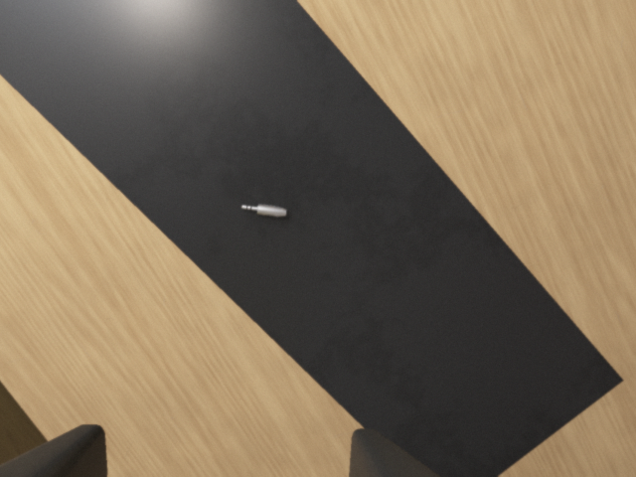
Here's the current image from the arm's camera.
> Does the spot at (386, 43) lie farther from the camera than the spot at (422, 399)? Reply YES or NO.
NO
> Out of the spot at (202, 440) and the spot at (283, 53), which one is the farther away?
spot at (202, 440)
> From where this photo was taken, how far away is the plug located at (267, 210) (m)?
0.399
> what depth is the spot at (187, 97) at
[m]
0.382
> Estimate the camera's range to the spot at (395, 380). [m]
0.455
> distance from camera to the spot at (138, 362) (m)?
0.429
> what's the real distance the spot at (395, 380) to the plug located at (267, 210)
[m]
0.206
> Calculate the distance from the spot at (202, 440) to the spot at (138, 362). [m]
0.102
